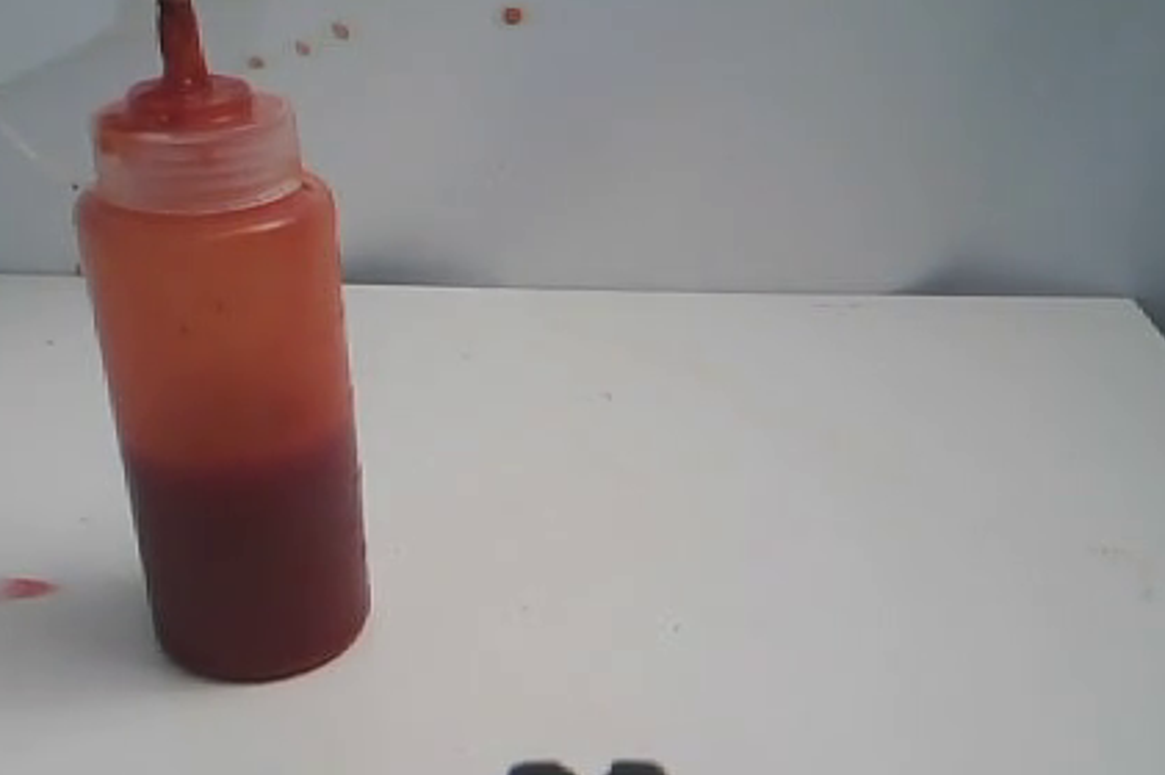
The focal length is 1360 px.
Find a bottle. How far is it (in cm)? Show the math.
Pixel: (225, 361)
Opposite edges: (100, 343), (341, 295)
Span in the image = √((341 - 100)² + (343 - 295)²) = 246 px
True span ≈ 7.0 cm
Distance = focal length · true span / span in the image = 1360 · 7.0 / 246 = 38.7 cm
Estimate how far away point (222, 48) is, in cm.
67.0
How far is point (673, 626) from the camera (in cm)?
47.0
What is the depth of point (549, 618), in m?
0.474
